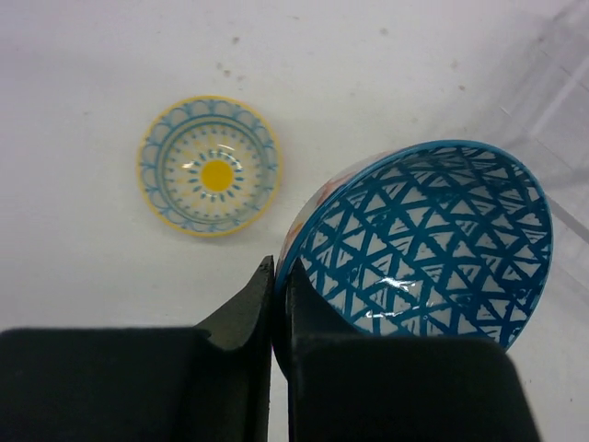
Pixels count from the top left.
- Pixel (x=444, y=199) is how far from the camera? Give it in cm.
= 16
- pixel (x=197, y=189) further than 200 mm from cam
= yes
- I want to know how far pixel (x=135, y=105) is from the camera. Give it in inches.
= 14
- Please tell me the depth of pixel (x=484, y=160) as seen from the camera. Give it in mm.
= 129
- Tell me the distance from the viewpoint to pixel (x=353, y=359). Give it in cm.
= 3
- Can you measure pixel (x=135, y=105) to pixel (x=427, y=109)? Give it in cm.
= 31
